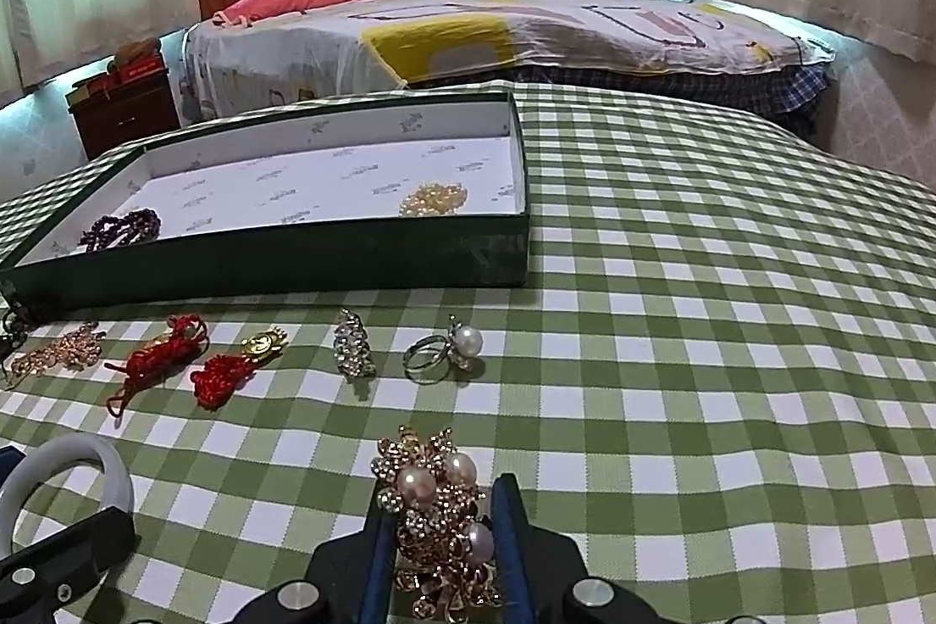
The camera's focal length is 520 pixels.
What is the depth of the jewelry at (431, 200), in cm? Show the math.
Real span ≈ 3.2 cm
Edges: (404, 200), (466, 200)
Span in the image = 466 - 404 = 62 px
Depth = focal length · real span / span in the image = 520 · 3.2 / 62 = 26.8 cm
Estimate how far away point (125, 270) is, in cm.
23.1
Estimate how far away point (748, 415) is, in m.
0.160
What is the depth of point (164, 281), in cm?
23.6
